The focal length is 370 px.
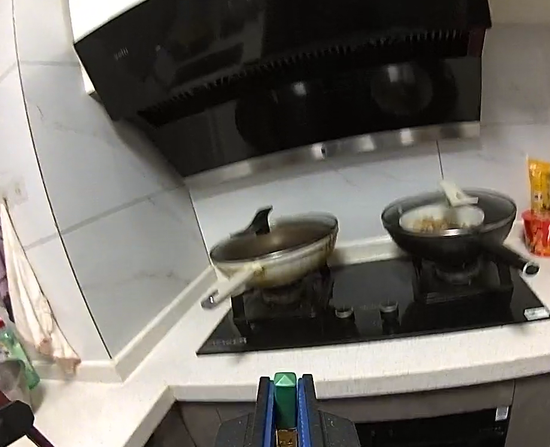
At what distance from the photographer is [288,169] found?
3.685ft

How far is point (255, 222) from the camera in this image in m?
0.866

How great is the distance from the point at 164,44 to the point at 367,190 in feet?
2.255

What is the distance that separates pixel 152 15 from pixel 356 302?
80.1 centimetres

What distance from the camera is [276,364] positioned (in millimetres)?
669

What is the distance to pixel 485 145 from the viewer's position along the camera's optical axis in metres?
0.946

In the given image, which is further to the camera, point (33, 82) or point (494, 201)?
point (494, 201)

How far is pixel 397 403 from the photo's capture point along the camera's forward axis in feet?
1.888

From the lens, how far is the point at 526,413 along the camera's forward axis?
515mm

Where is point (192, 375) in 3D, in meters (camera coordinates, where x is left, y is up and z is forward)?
(0.173, -0.306, 0.702)

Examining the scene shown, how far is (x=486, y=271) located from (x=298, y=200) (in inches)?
23.21

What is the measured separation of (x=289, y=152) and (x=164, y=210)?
15.61 inches

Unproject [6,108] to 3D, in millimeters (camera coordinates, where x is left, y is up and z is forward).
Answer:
(583, 288, 634)

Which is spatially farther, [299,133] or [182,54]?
[299,133]

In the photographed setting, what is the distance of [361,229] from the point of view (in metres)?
1.111

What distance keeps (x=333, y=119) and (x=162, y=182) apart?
0.523 meters

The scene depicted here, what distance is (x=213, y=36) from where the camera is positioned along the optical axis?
71.5 cm

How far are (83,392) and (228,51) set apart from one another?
0.826 metres

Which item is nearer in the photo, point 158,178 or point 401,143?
point 401,143

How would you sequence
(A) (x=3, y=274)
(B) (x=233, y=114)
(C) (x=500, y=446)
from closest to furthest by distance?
1. (C) (x=500, y=446)
2. (A) (x=3, y=274)
3. (B) (x=233, y=114)

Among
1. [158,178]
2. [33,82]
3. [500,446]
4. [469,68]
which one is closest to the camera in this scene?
[500,446]

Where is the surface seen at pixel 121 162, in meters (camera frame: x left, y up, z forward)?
(0.398, 0.173, 0.909)

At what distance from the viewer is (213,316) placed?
0.971m
